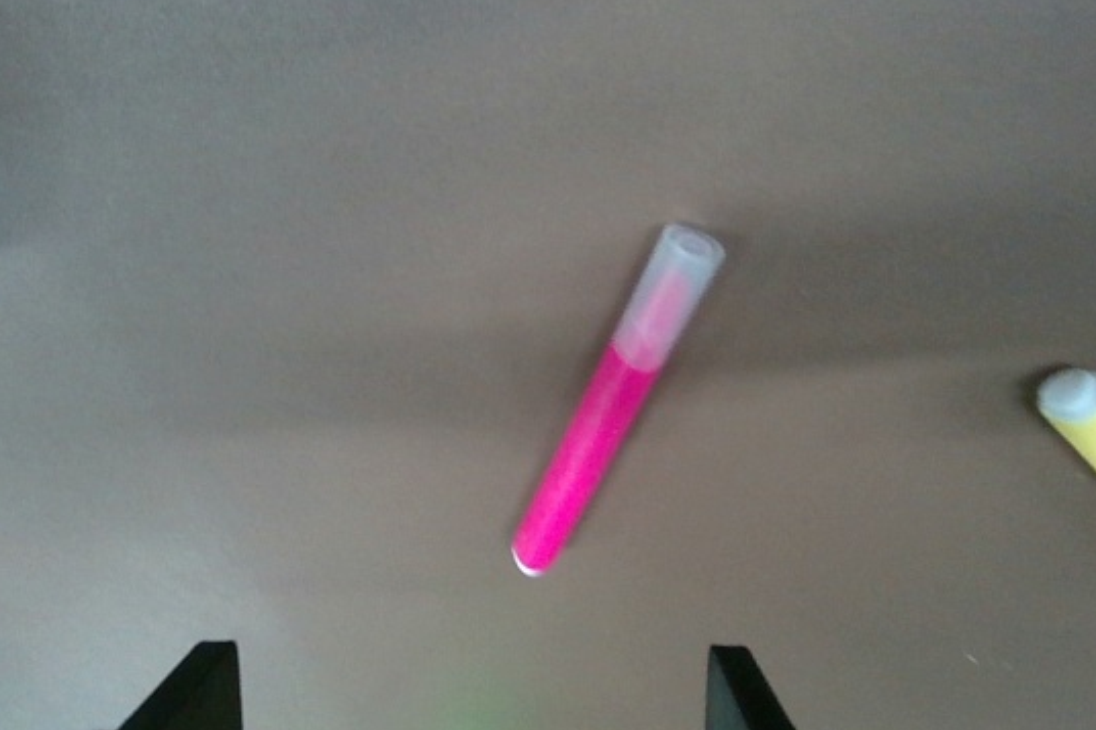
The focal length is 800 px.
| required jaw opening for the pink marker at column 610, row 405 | 1.6 centimetres. |
